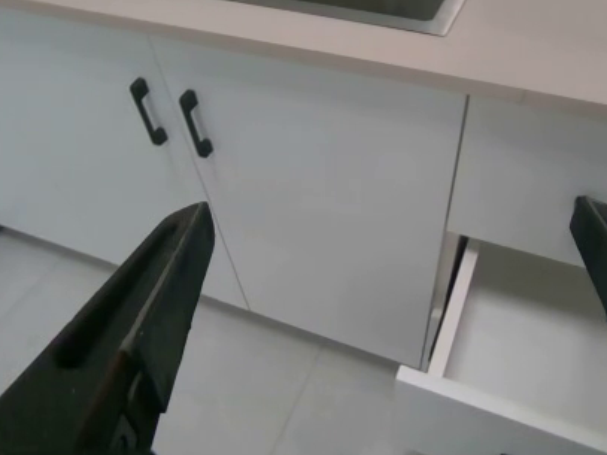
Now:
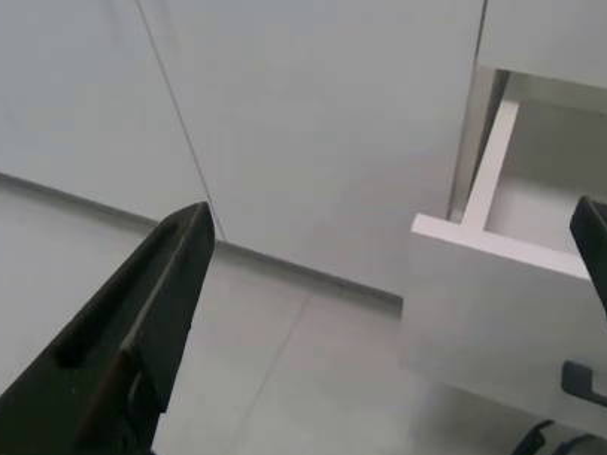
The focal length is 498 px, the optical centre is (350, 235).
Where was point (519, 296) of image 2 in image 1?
[468, 420]
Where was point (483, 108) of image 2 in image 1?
[452, 256]
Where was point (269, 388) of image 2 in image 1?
[286, 432]
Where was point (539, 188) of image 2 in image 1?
[497, 296]
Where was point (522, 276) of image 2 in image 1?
[468, 411]
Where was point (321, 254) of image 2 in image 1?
[329, 328]
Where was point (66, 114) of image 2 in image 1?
[122, 217]
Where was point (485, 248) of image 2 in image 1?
[445, 394]
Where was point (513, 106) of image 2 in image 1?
[473, 258]
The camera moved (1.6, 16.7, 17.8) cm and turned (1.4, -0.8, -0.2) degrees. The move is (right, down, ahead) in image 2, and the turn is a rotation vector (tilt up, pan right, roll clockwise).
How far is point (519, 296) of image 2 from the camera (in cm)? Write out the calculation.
In image 1: (468, 420)
Lens distortion: small
Without the rotation = (468, 420) rotated by (-1.4, 0.8, 0.2) degrees = (476, 435)
Disparity in y = 435 - 296 = 139 px
Pixels from centre = 435 - 235 = 200 px
Depth = (focal length * move down - pixels from centre * move ahead) / disparity = (498 * 16.7 - 200 * 17.8) / 139 = (8316.6 - 3560) / 139 = 4756.6 / 139 = 34.2 cm
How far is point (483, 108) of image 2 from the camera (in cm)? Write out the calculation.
In image 1: (452, 256)
Lens distortion: small
Without the rotation = (452, 256) rotated by (-1.4, 0.8, 0.2) degrees = (459, 269)
Disparity in y = 269 - 108 = 161 px
Pixels from centre = 269 - 235 = 34 px
Depth = (focal length * move down - pixels from centre * move ahead) / disparity = (498 * 16.7 - 34 * 17.8) / 161 = (8316.6 - 605.2) / 161 = 7711.4 / 161 = 47.9 cm
